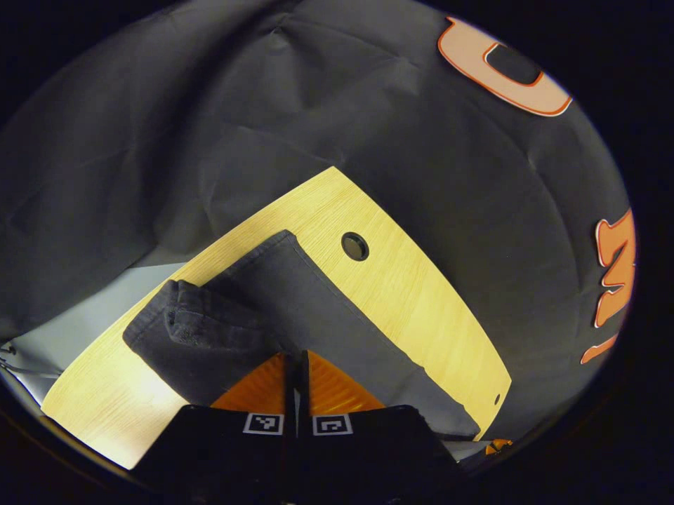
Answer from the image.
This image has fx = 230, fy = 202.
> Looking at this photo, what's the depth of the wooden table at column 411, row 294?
0.423 m
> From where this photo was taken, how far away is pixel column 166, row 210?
0.583 m
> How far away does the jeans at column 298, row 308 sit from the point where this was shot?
0.281 m
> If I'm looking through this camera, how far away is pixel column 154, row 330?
0.163 m
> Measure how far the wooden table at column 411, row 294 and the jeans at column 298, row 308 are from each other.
0.243 m
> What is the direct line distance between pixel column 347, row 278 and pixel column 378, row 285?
0.066 m
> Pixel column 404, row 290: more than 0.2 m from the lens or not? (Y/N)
Y
